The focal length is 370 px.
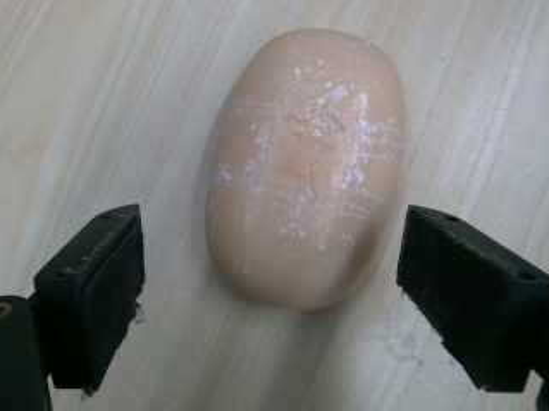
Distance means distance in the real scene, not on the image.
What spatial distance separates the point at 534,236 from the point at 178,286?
126 millimetres

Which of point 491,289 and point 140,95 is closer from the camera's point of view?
point 491,289

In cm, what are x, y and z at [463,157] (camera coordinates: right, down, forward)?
(6.7, -1.7, 13.9)

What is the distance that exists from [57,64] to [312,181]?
116 millimetres

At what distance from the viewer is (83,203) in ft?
0.451

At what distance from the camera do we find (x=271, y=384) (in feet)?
0.430

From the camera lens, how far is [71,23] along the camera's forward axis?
145 millimetres

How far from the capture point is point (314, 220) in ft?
0.362

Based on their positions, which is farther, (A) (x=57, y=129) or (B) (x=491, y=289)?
(A) (x=57, y=129)

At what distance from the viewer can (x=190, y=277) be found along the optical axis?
0.442ft

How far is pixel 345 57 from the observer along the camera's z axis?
0.118 metres

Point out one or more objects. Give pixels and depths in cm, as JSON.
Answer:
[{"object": "soap", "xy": [305, 167], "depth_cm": 11.2}]

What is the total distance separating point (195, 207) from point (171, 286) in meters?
0.030

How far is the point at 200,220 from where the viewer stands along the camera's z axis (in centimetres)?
13.7

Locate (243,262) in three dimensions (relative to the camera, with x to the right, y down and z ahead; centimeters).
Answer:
(-1.0, 1.7, 11.2)

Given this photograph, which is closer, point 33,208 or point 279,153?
point 279,153

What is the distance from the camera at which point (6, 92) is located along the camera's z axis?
0.142m

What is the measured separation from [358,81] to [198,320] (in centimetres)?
9.7
